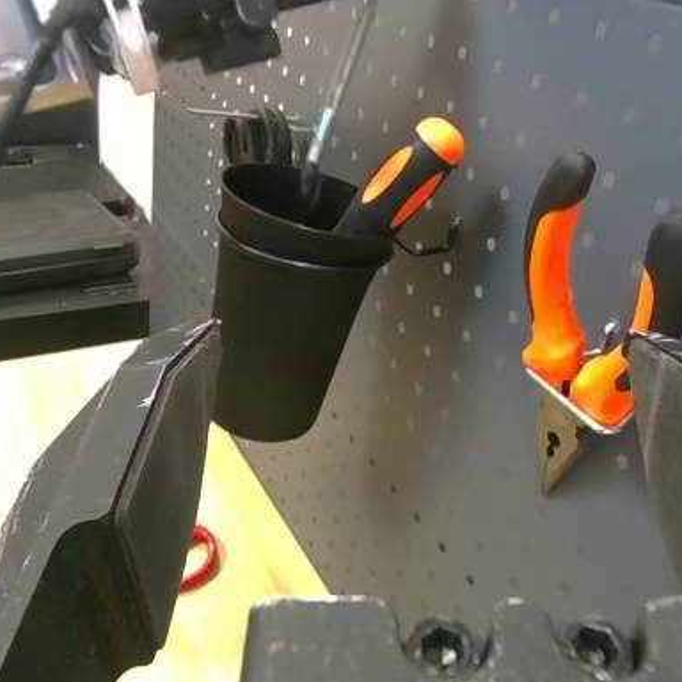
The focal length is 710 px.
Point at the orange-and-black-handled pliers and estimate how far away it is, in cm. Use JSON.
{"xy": [416, 169], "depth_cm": 28.4}
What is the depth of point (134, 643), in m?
0.089
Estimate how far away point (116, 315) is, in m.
1.014
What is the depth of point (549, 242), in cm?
22.3
